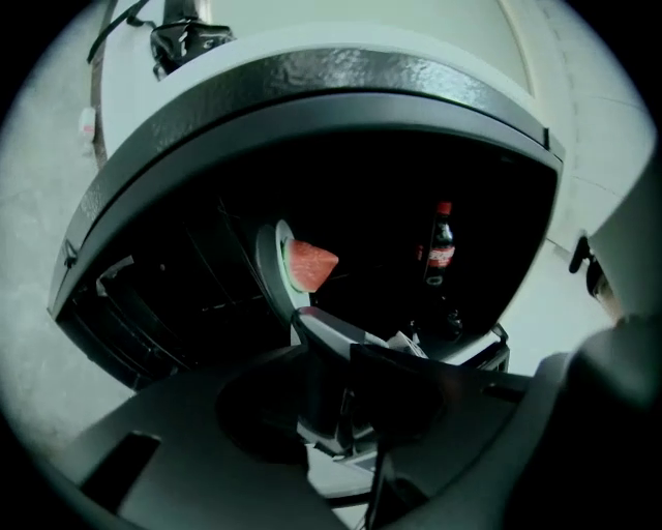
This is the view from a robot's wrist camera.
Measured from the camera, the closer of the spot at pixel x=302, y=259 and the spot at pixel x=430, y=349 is the spot at pixel x=302, y=259.
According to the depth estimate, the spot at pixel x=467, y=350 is 21.7 cm from the camera.
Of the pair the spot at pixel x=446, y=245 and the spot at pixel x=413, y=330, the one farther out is the spot at pixel x=413, y=330.
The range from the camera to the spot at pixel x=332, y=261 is 19.3 cm.
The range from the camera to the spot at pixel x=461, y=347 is 22.4 cm.
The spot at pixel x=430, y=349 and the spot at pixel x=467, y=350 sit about 7.4 cm from each other.
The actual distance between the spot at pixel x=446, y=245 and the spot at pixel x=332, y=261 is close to 15.9 cm.
